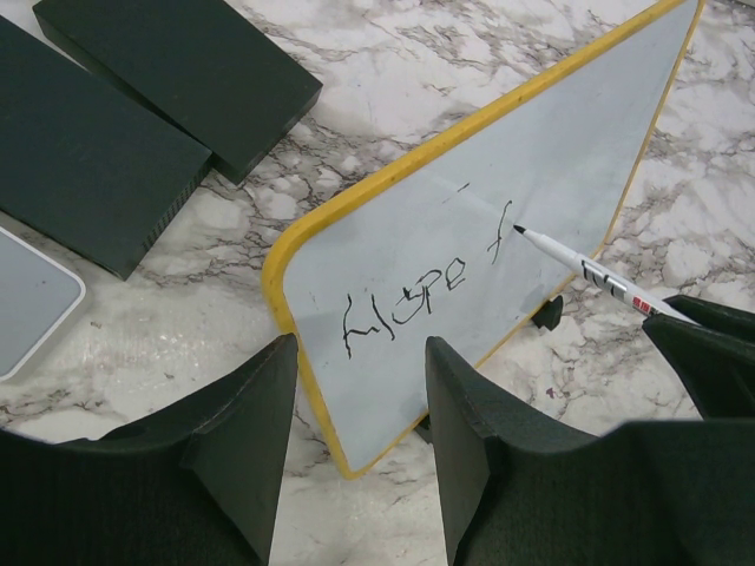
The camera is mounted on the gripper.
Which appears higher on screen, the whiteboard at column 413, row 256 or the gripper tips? the whiteboard at column 413, row 256
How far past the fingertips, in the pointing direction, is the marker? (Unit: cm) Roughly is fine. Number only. 6
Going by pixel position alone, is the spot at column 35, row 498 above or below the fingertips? below
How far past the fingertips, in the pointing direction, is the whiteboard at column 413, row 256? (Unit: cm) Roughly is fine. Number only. 5
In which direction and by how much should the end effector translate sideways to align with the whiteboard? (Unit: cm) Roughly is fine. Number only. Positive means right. 2
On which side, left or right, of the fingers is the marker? right
